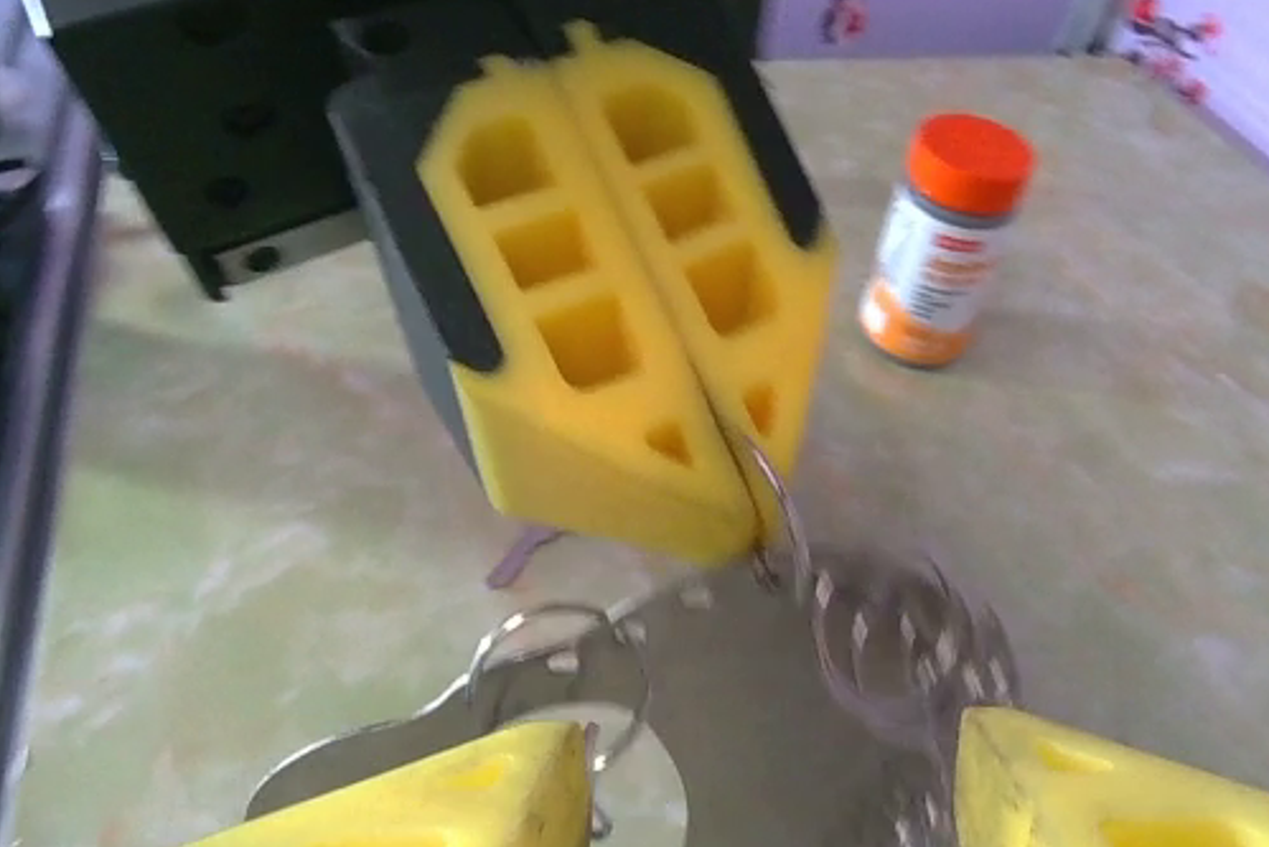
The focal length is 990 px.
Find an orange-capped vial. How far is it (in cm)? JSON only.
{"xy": [942, 245], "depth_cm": 42.2}
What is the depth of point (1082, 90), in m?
0.735
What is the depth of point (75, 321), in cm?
40.8
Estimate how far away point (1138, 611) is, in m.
0.389
